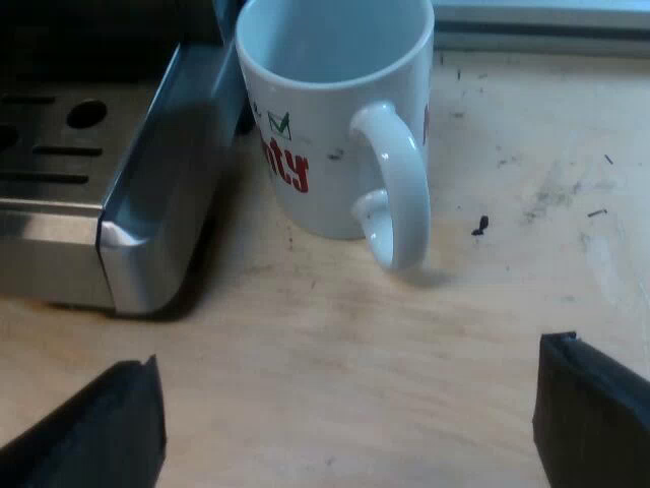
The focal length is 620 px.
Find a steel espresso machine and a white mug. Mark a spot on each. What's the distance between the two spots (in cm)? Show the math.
Steel espresso machine: at (123, 92), depth ~ 29.6 cm
White mug: at (337, 70), depth ~ 30.6 cm
Offset in the image plane ~ 10.2 cm
Depth offset = 30.6 - 29.6 = 1.0 cm
Total distance = sqrt(offset in the image plane**2 + depth offset**2) = sqrt(10.2**2 + 1.0**2) = 10.2 cm
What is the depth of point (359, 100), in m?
0.233
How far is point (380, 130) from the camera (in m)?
0.232
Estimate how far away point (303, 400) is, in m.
0.260
